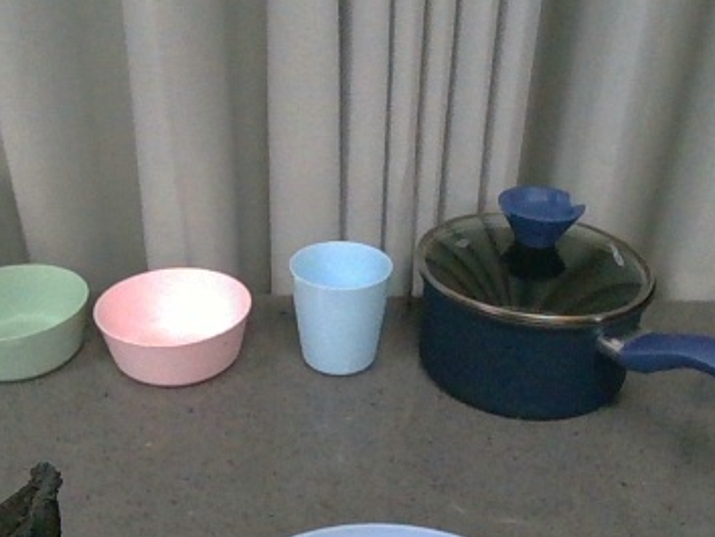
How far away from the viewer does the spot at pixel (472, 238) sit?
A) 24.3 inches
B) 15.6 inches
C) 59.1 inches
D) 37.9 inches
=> A)
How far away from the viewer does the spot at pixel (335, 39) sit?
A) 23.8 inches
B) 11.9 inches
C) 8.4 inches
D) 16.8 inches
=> A)
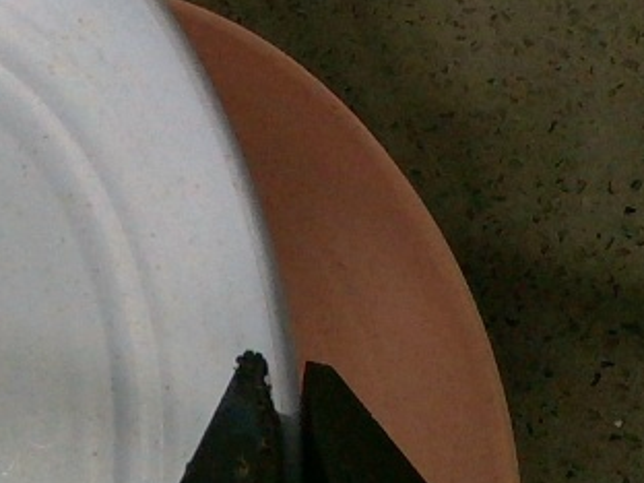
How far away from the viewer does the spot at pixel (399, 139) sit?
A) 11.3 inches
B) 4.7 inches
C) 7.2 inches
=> C)
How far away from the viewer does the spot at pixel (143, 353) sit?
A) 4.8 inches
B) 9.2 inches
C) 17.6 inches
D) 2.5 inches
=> A)
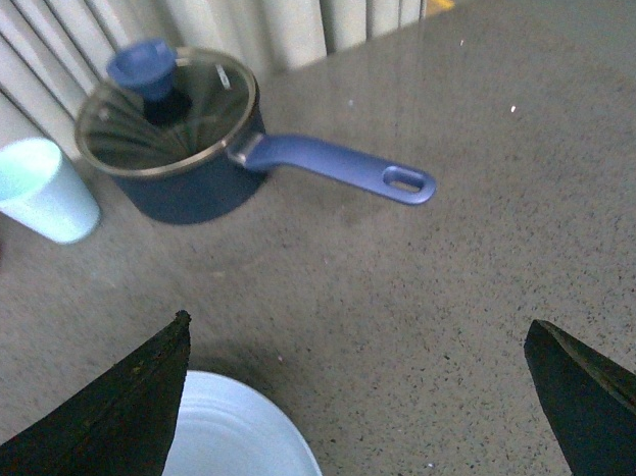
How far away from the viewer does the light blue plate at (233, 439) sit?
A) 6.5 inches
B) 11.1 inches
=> B)
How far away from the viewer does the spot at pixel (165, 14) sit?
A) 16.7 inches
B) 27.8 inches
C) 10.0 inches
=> A)
